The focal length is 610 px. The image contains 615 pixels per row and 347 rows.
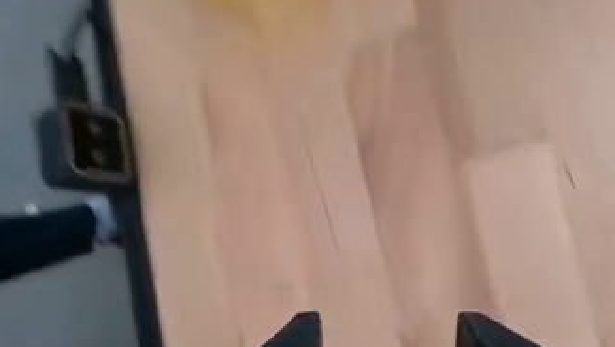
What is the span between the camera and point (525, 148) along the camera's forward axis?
291mm

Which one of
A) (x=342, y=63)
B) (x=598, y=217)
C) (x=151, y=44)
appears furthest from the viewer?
(x=151, y=44)

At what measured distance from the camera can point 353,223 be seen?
0.33 meters

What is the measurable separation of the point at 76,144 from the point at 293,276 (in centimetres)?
14.6

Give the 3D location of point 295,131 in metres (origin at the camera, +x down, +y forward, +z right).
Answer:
(-0.023, 0.350, -0.006)

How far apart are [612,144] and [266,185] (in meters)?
0.18

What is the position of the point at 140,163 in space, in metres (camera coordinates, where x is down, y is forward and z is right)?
(-0.006, 0.397, -0.106)

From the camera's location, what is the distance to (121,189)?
38.7 cm

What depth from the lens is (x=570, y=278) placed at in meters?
0.27

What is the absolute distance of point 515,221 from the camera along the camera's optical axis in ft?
0.95

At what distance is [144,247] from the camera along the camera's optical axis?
0.39m

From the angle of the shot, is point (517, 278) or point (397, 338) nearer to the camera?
point (517, 278)

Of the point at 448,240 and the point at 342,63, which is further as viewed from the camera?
the point at 342,63

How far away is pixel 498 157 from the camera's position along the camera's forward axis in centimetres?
29.7

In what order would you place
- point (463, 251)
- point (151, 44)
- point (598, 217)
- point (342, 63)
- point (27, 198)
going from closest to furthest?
1. point (598, 217)
2. point (463, 251)
3. point (342, 63)
4. point (151, 44)
5. point (27, 198)

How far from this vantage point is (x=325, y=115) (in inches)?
13.48

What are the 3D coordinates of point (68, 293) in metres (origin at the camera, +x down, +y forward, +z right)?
(0.294, 1.494, -0.579)

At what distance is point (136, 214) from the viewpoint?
0.39 meters

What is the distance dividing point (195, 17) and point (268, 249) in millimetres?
153

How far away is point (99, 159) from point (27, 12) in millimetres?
1526

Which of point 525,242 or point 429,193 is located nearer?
point 525,242

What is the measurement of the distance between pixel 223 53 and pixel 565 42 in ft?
0.64

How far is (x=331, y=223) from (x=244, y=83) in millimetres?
101
